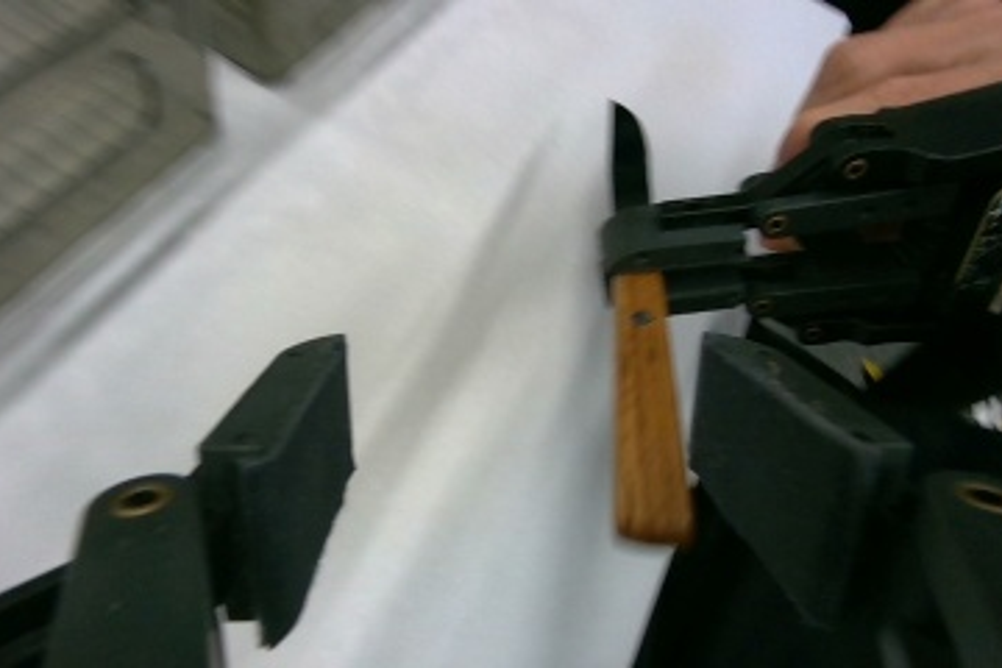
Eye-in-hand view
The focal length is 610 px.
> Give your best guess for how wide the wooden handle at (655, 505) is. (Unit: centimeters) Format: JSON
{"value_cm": 1.5}
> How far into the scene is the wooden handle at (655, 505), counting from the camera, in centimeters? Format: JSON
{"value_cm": 13.5}
